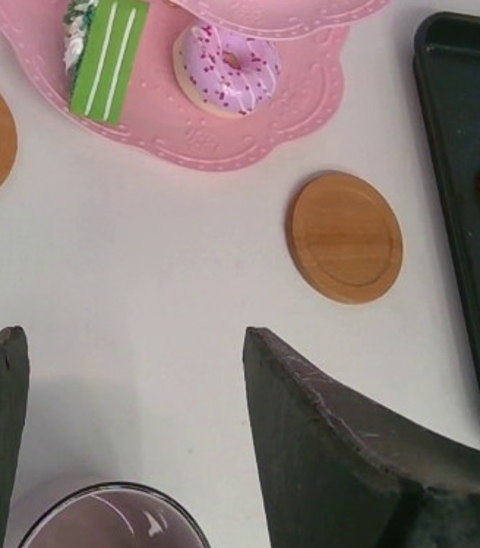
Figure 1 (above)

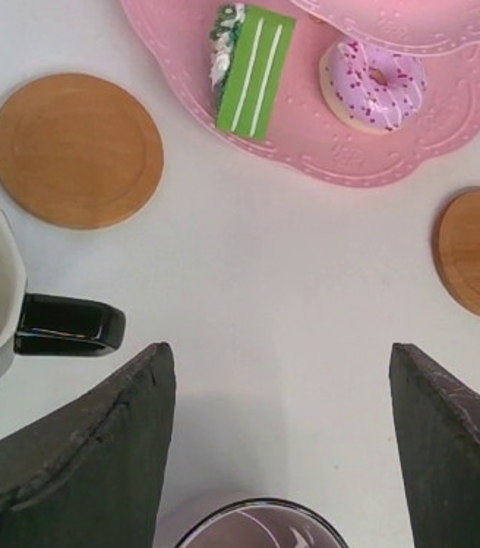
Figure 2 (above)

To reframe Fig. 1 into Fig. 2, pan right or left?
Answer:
left
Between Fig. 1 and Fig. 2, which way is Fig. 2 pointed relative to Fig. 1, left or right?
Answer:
left
